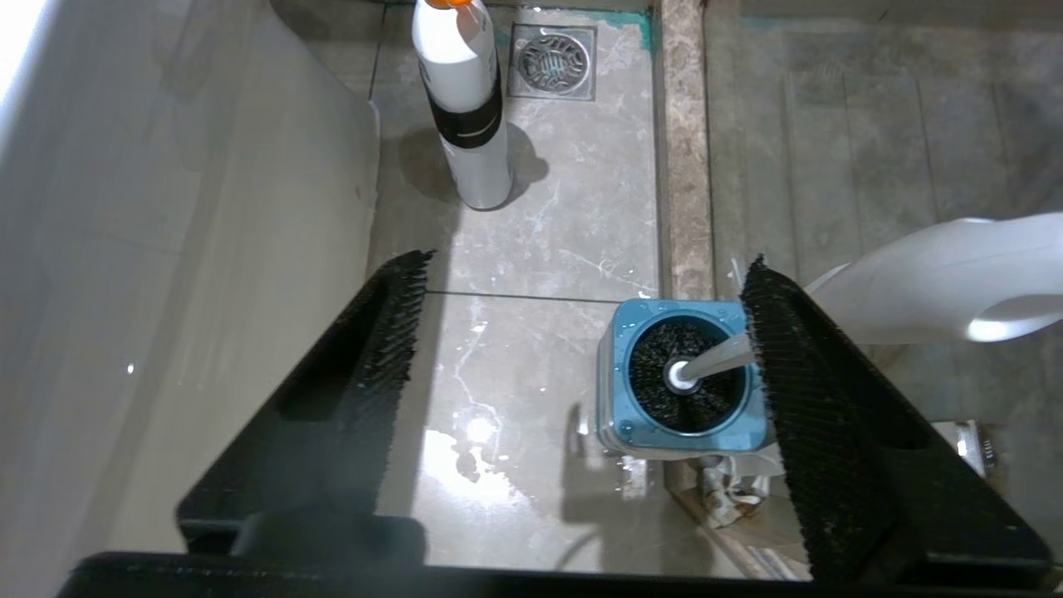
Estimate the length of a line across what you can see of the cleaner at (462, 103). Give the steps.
True size ≈ 5.5 cm
Edges: (431, 108), (502, 97)
Apparent size = sqrt((502 - 431)^2 + (108 - 97)^2) = 72 px
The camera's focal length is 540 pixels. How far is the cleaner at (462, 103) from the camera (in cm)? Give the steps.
Distance = focal length * true size / apparent size = 540 * 5.5 / 72 = 41.2 cm
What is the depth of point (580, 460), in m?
0.510
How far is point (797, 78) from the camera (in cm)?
57.9
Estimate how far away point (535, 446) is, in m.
0.514
